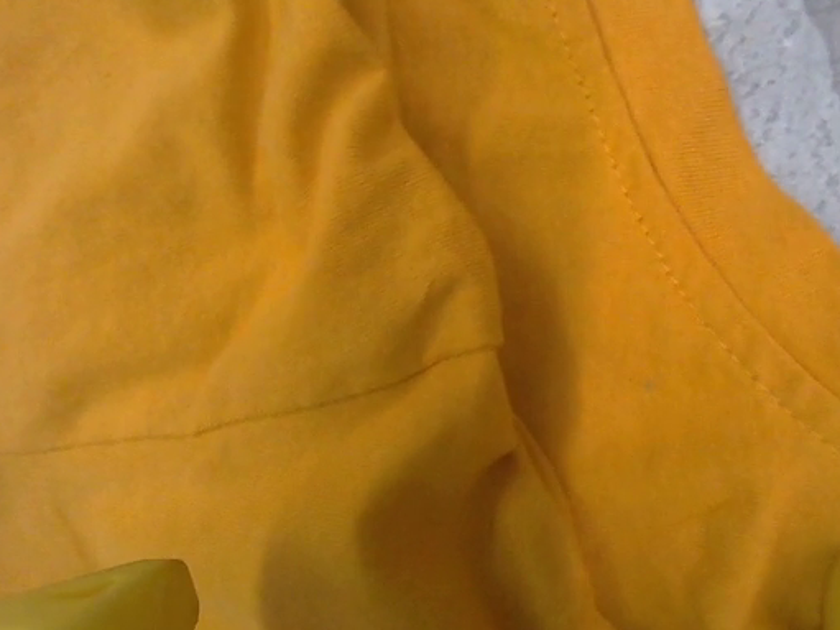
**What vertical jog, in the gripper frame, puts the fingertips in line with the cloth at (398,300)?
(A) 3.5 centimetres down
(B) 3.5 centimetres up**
(B) 3.5 centimetres up

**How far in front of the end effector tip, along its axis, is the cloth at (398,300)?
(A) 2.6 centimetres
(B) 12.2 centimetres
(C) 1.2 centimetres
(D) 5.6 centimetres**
(A) 2.6 centimetres

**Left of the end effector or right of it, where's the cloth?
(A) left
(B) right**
(A) left

